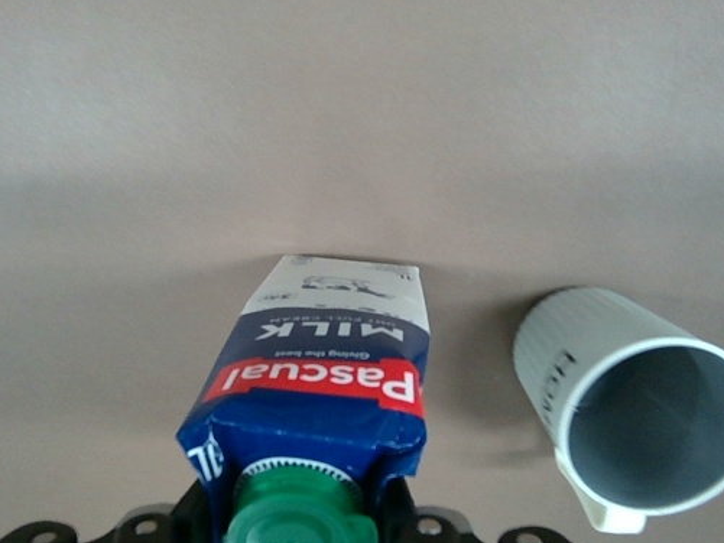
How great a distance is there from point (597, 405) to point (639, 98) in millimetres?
170

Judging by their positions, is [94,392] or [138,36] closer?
[138,36]

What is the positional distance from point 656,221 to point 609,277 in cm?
3.9

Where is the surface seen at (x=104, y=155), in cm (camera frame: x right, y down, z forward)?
(-14.5, -6.5, 31.0)

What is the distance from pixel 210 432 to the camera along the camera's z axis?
130 millimetres

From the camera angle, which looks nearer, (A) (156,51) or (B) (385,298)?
(B) (385,298)

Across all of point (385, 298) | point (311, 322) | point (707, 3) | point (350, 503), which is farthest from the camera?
point (707, 3)

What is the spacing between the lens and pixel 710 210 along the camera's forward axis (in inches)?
12.22

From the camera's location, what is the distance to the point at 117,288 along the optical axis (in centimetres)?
32.7

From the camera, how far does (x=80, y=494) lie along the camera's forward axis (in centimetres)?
36.0

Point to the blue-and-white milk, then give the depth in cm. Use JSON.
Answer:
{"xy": [315, 415], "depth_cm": 13.5}

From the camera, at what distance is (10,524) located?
0.37m

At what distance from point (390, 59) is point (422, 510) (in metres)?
0.24

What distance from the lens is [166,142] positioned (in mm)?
308

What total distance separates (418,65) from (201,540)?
252 millimetres

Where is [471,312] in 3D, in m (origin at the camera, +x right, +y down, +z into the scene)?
(0.063, 0.024, 0.326)

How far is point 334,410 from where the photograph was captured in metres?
0.14

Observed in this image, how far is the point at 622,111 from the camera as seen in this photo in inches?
11.81
